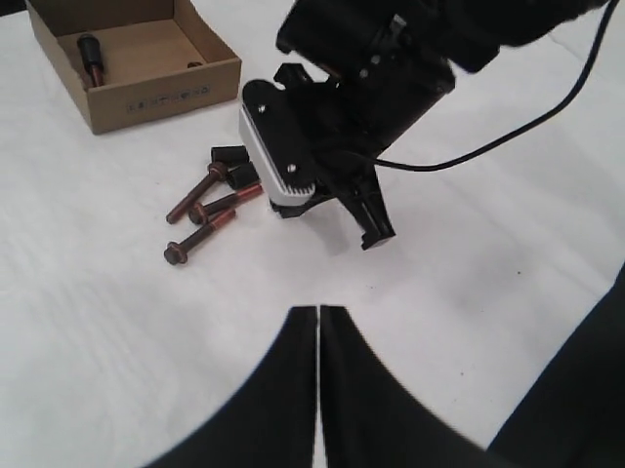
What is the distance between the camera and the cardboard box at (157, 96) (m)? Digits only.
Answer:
0.431
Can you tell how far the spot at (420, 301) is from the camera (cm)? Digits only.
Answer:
40.9
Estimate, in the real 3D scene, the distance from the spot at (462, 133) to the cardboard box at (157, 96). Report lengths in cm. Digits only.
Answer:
33.2
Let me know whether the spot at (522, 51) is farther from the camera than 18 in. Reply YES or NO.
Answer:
YES
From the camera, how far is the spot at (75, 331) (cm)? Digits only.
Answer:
33.1
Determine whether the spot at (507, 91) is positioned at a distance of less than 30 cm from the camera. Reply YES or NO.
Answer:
NO
